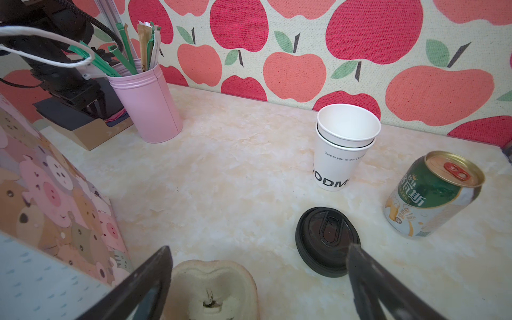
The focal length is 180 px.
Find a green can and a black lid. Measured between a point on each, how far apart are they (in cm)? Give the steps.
Green can: at (440, 186), depth ≈ 20.6 cm
Black lid: at (326, 232), depth ≈ 25.4 cm
Gap across the image ≈ 13.3 cm
Depth gap = 25.4 - 20.6 = 4.8 cm
Total distance = sqrt(gap across the image^2 + depth gap^2) = sqrt(13.3^2 + 4.8^2) = 14.1 cm
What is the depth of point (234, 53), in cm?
56.3
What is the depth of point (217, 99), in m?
0.60
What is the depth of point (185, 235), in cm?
28.9
